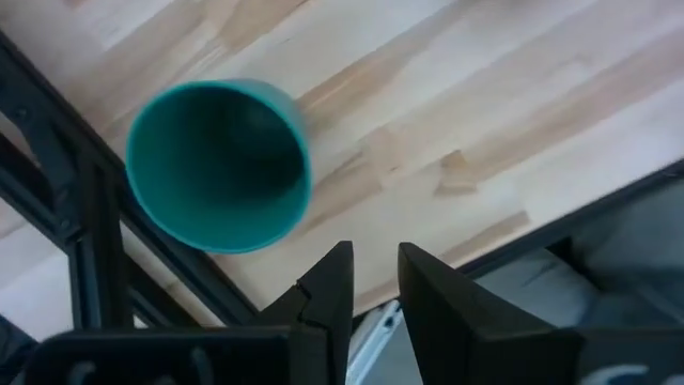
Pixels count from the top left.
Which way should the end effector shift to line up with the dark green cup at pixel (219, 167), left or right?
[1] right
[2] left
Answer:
2
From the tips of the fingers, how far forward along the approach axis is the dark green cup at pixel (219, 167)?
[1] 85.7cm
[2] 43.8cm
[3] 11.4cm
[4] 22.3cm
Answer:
3
